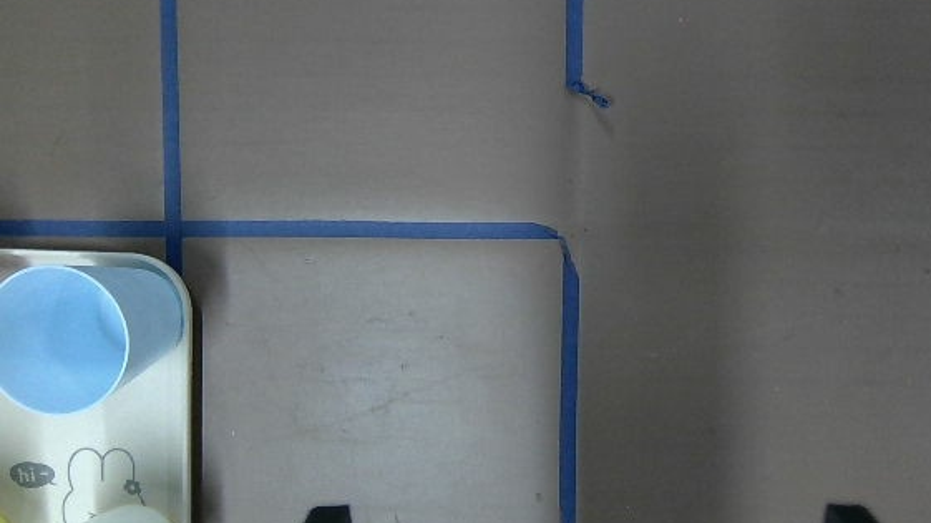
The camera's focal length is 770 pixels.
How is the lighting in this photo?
Fairly dim, with soft shadows
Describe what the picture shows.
A grey-brown surface marked with strips of blue tape is seen from above, with a light blue cup on a pale tray at the left and dark gripper tips at the bottom edge.
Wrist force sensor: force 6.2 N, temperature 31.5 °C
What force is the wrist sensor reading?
6.2 N
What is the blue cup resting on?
A pale tray
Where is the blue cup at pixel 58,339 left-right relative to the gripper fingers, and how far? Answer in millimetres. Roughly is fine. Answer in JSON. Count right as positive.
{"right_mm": -283}
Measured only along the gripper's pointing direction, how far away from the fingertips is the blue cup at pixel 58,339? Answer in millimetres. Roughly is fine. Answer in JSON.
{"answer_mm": 269}
